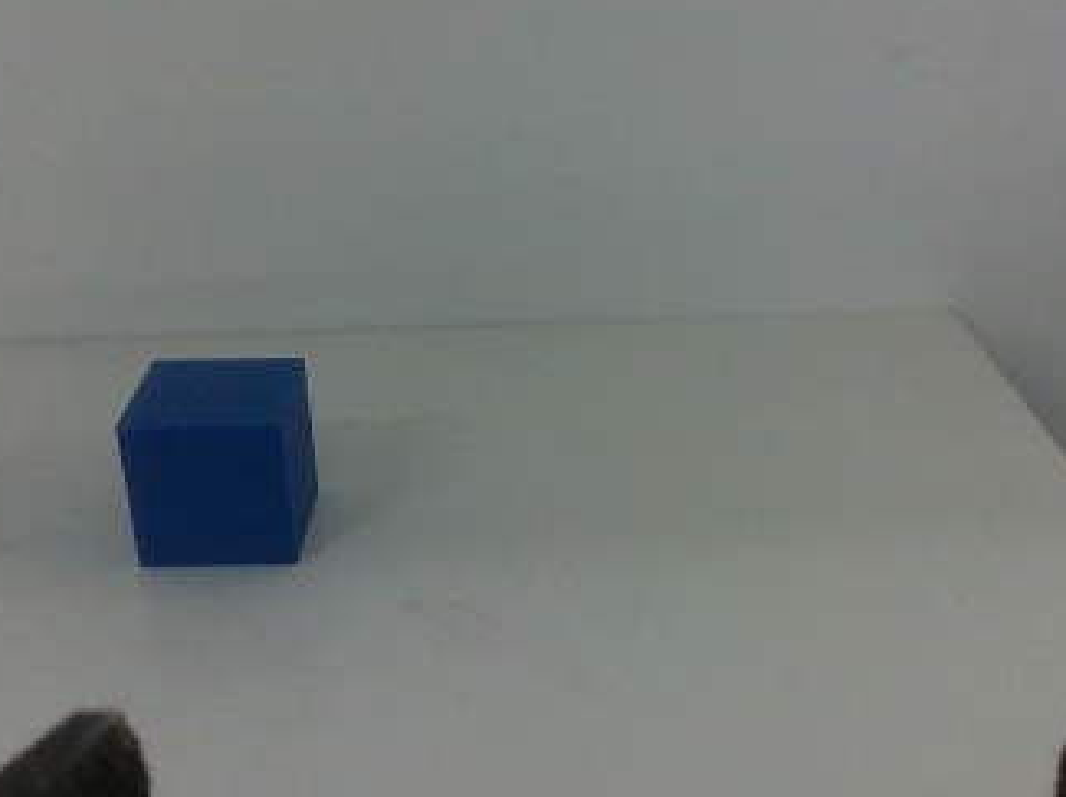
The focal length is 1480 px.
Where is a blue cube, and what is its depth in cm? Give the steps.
Pixel: (218, 450)
Edges: (214, 362), (221, 562)
Size in the image = sqrt((221 - 214)**2 + (562 - 362)**2) = 200 px
Physical size ~ 6.7 cm
Depth = focal length * physical size / size in the image = 1480 * 6.7 / 200 = 49.6 cm
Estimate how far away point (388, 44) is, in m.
0.603
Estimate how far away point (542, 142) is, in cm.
62.2
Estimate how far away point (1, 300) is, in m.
0.655
